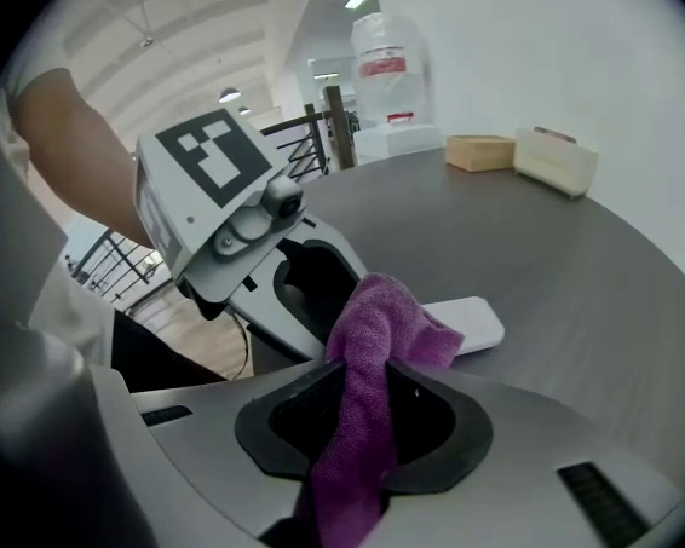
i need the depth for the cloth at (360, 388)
The depth of the cloth at (360, 388) is 9.6 centimeters.
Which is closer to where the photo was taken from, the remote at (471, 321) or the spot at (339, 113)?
Measured from the camera, the closer of the remote at (471, 321) and the spot at (339, 113) is the remote at (471, 321).
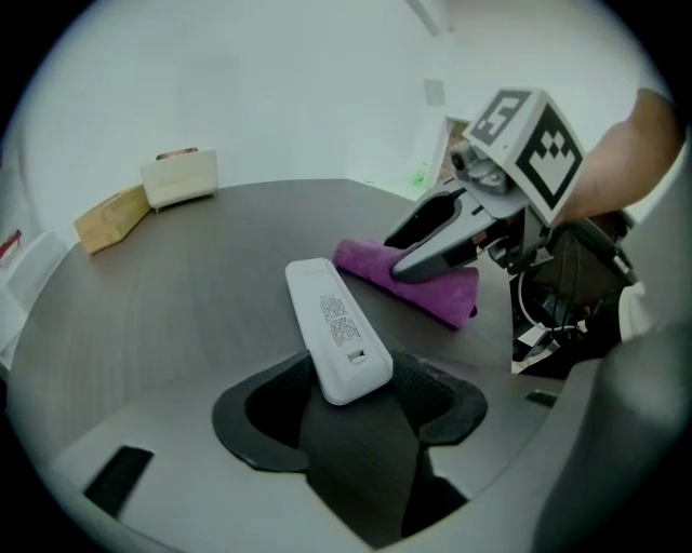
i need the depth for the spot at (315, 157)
The depth of the spot at (315, 157) is 63.0 centimeters.
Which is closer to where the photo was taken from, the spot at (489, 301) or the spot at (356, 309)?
Measured from the camera, the closer of the spot at (489, 301) and the spot at (356, 309) is the spot at (356, 309).
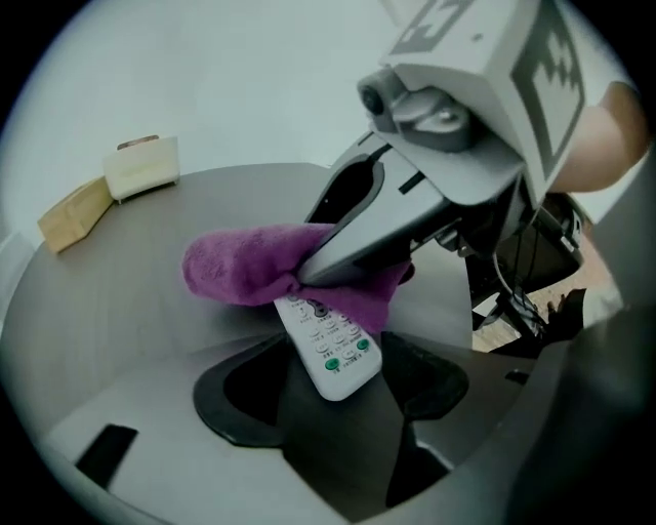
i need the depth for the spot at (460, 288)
The depth of the spot at (460, 288) is 20.1 centimeters.
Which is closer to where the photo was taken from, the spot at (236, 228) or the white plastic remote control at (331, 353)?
Measured from the camera, the closer of the spot at (236, 228) and the white plastic remote control at (331, 353) is the white plastic remote control at (331, 353).
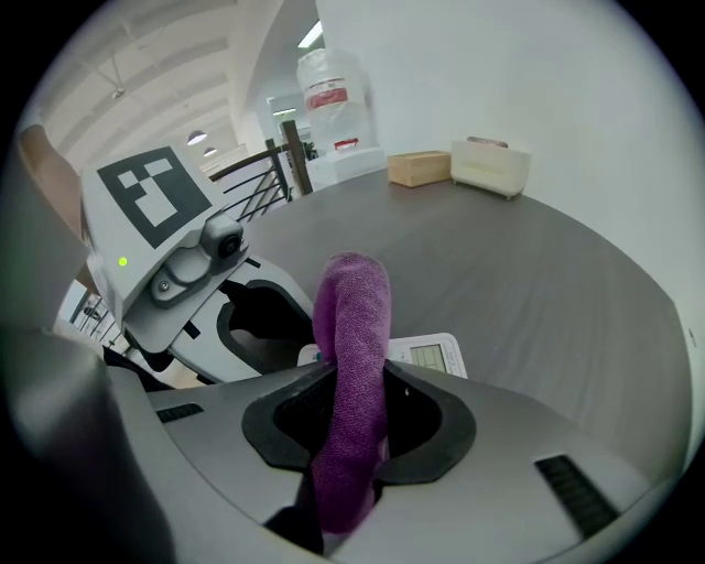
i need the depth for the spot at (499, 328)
The depth of the spot at (499, 328) is 13.4 centimeters.
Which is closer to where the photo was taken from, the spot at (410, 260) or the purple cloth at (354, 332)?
Measured from the camera, the closer of the spot at (410, 260) and the purple cloth at (354, 332) is the purple cloth at (354, 332).
